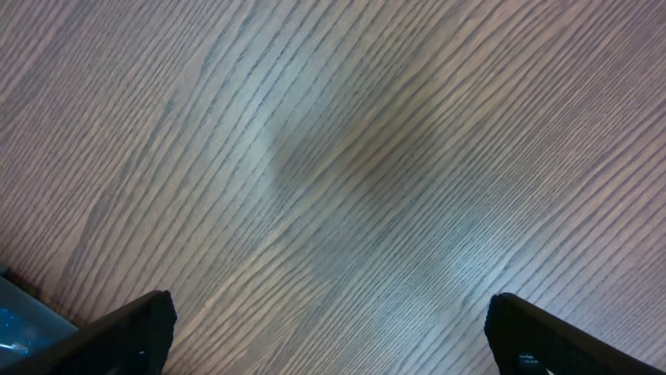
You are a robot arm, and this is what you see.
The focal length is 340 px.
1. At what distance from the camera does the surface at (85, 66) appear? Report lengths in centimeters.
24.8cm
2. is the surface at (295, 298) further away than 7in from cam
yes
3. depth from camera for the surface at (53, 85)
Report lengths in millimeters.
250mm
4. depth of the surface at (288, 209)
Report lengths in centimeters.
27.1cm
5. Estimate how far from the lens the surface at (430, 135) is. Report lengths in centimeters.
26.0cm
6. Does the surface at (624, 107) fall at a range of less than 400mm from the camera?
yes
